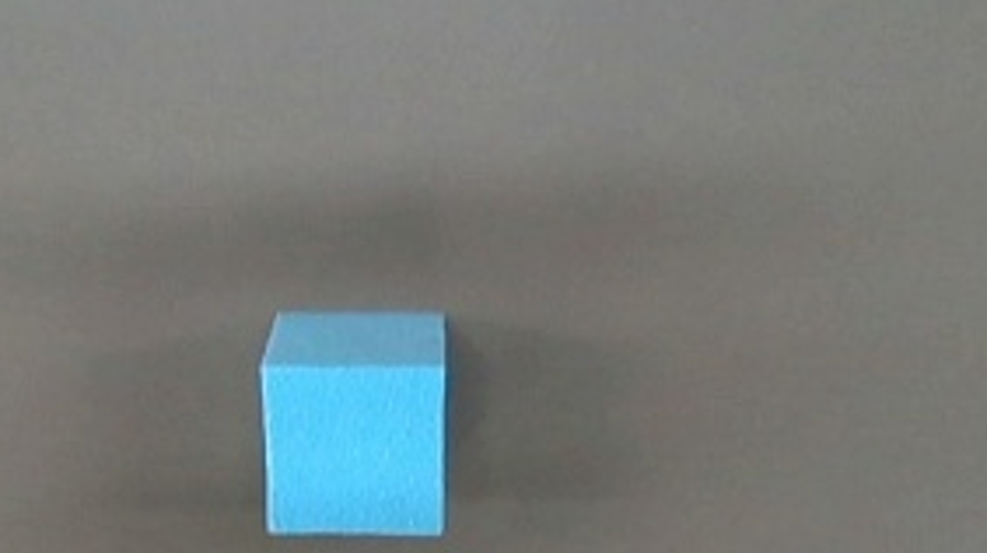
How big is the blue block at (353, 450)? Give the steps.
Real size: about 7.8 cm
Edge pixels: (353, 313), (353, 533)
Size in the image = 533 - 313 = 220 px
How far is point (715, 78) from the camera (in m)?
0.45
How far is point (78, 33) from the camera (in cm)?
45.4
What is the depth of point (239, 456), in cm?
51.6
